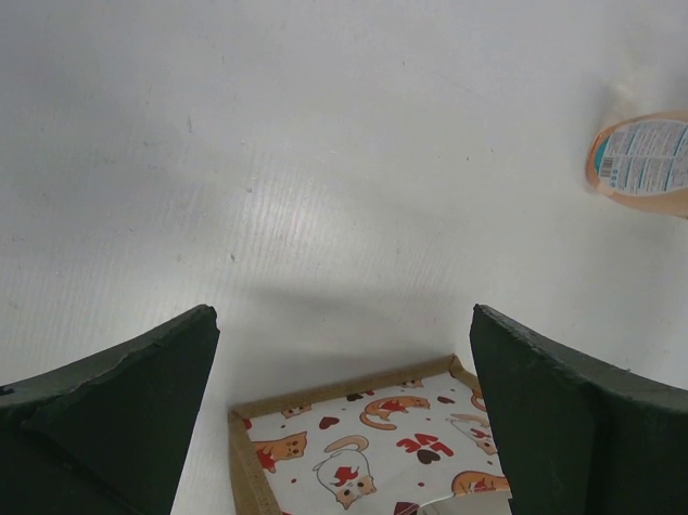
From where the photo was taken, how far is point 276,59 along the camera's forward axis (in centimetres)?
27.3

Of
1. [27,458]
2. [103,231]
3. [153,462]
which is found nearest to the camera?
[27,458]

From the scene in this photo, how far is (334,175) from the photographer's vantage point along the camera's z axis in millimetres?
311

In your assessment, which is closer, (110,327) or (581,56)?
(110,327)

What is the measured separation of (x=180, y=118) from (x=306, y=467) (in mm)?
237

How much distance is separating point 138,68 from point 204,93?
0.124 ft

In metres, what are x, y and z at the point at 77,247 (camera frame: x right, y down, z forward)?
(-0.160, -0.006, 0.253)

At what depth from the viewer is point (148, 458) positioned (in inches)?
3.99

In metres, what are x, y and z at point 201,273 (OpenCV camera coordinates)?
(-0.097, 0.011, 0.289)

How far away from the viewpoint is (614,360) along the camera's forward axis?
21.17 inches

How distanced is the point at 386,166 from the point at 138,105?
0.17 metres

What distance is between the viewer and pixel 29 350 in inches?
10.09

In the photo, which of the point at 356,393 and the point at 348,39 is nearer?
the point at 348,39

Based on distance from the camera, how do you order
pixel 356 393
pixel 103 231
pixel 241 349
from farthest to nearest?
pixel 356 393 → pixel 241 349 → pixel 103 231

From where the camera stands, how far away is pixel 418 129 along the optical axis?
0.33 metres

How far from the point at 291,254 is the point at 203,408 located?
13.3 centimetres

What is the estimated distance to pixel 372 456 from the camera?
27.3 cm

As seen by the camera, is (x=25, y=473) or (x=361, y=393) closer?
(x=25, y=473)

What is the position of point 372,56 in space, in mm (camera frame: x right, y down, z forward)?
(20, -142, 300)

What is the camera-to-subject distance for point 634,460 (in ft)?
0.20

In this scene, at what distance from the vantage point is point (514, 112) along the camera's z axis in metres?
0.37

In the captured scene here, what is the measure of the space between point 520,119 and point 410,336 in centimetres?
21.4

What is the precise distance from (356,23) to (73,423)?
291mm
